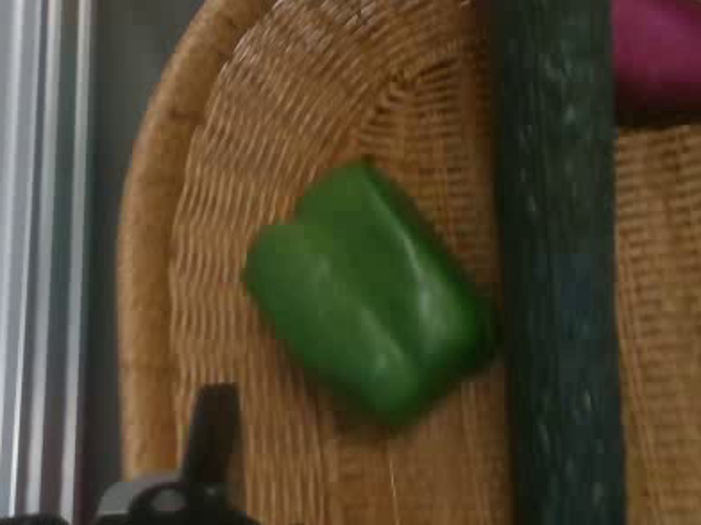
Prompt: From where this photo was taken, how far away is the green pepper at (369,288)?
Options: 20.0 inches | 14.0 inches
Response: 14.0 inches

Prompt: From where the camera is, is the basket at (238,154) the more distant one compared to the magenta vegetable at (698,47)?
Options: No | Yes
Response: Yes

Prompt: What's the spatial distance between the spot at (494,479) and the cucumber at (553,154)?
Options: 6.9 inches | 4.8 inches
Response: 4.8 inches

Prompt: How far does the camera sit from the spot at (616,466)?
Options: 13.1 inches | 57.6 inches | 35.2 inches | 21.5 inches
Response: 13.1 inches

